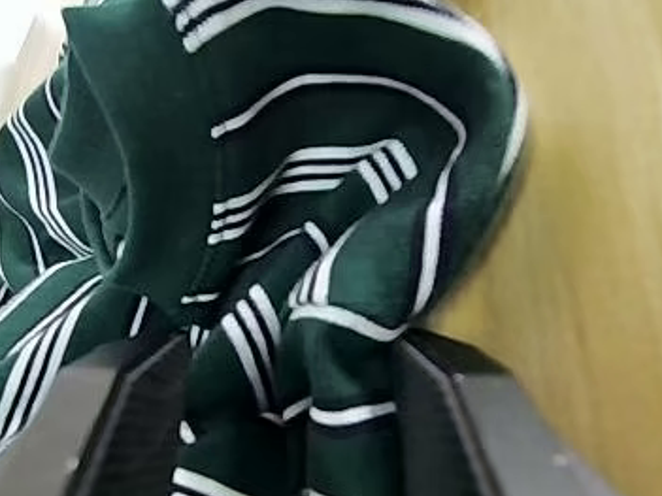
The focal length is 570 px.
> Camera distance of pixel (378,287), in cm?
8.5 centimeters
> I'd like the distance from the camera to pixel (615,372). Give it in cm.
8.2 centimeters
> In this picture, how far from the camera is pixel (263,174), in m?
0.104 meters
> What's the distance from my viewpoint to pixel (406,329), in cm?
8.7 centimeters
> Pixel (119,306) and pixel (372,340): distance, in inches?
2.2 inches
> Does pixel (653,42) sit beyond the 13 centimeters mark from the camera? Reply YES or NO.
NO
